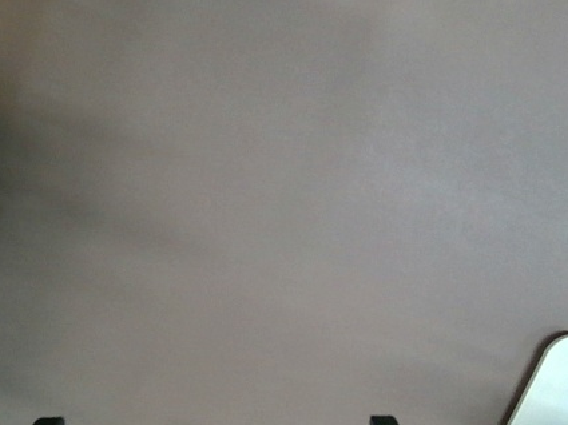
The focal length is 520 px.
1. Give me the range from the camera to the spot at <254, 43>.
495 mm
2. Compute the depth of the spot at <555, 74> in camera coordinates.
492 mm
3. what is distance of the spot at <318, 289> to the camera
522 mm
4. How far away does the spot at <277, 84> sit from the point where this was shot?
500 mm
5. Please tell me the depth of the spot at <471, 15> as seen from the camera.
487 mm
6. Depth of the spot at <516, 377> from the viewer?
528 mm
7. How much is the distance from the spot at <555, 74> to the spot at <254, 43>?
283 mm
